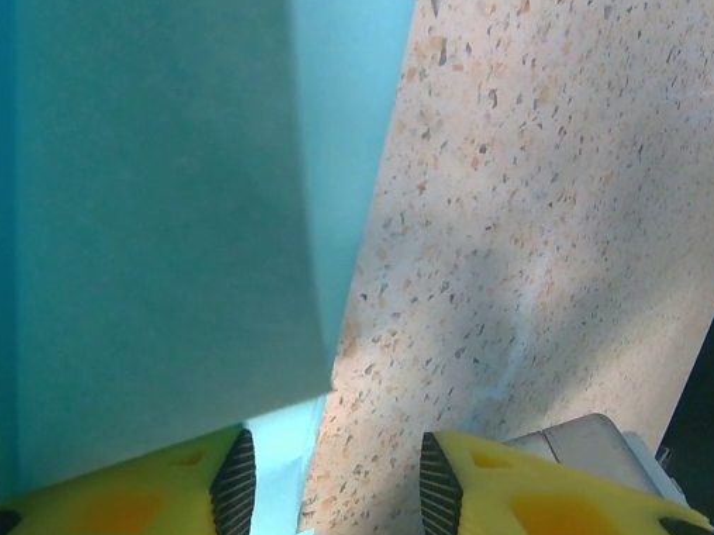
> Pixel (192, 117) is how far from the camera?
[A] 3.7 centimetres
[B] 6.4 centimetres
[B] 6.4 centimetres
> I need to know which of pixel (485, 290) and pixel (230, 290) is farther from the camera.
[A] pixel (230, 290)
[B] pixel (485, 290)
[B] pixel (485, 290)
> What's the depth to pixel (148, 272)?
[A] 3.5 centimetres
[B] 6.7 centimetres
[B] 6.7 centimetres
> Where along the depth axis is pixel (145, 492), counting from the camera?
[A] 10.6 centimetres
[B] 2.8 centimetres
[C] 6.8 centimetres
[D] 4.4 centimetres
[C] 6.8 centimetres
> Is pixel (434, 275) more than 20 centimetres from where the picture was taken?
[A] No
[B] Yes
[A] No
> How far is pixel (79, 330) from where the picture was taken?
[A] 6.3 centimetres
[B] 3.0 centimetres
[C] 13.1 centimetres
[A] 6.3 centimetres
